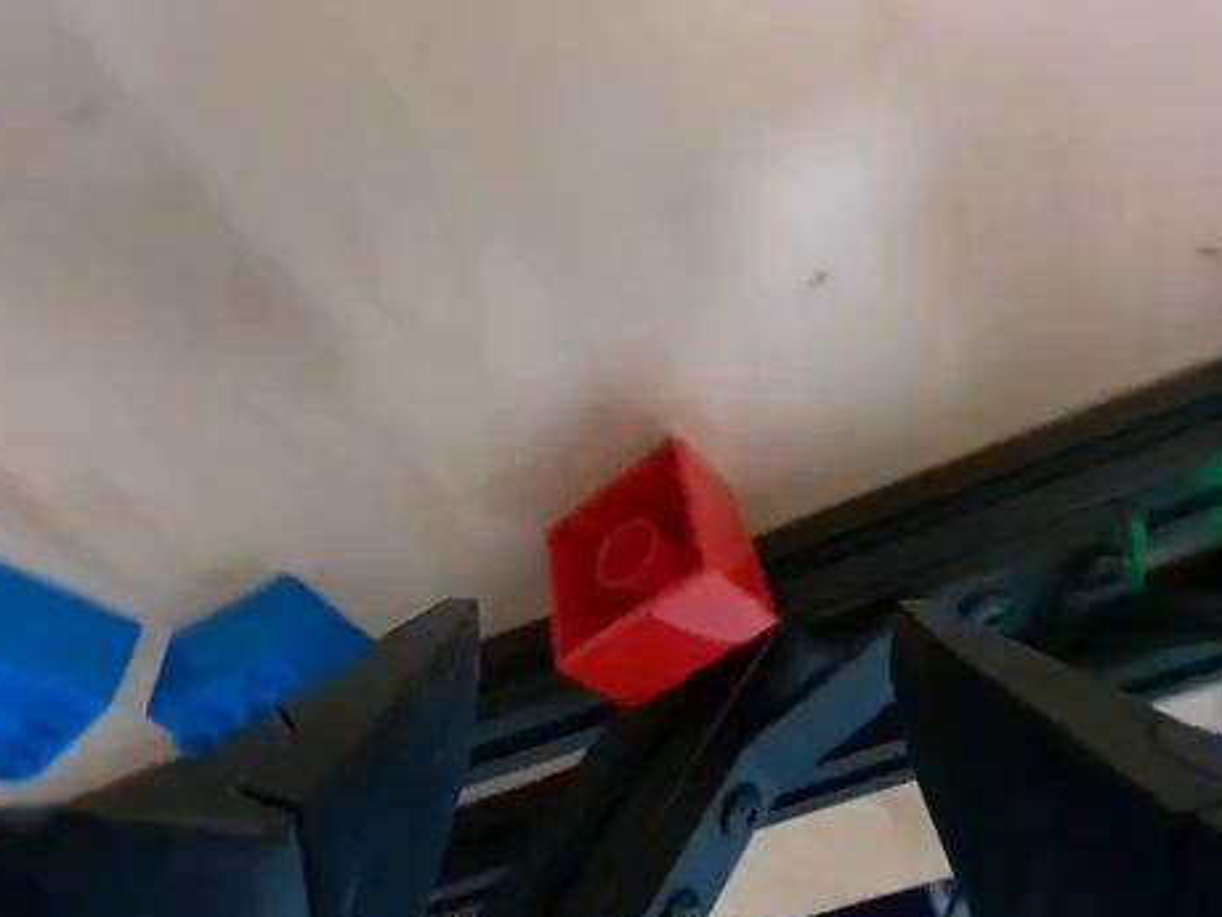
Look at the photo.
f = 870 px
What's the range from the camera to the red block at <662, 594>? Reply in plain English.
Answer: The distance from the camera to the red block at <662, 594> is 0.131 meters.
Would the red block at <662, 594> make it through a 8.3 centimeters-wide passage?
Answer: yes
